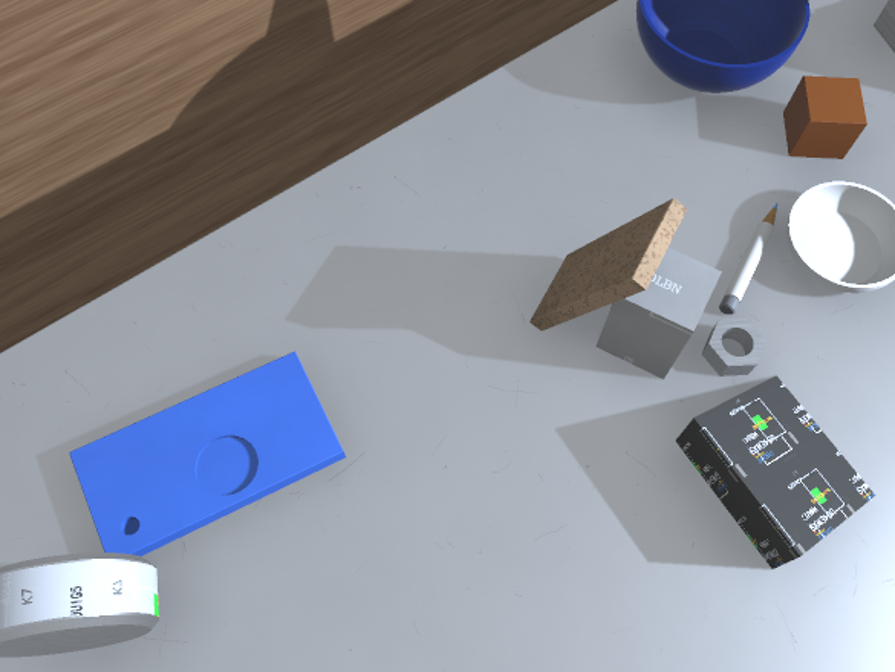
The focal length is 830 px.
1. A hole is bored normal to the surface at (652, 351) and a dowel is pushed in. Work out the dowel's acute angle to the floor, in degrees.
0 degrees.
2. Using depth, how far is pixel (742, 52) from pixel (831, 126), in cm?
10 centimetres.
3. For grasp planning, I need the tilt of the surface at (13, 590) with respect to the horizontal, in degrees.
11 degrees.
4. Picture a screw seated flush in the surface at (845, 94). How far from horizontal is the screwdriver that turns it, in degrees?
90 degrees.
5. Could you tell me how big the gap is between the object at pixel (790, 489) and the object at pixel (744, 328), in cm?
1 centimetre.
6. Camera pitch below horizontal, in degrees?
65 degrees.
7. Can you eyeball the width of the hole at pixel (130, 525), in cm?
1 centimetre.
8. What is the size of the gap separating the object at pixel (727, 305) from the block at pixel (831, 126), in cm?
5 centimetres.
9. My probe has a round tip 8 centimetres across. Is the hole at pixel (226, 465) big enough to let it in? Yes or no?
No.
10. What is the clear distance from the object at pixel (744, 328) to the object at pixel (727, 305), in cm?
1 centimetre.
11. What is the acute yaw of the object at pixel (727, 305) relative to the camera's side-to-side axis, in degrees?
61 degrees.
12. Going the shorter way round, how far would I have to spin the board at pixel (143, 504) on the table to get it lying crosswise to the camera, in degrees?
27 degrees.
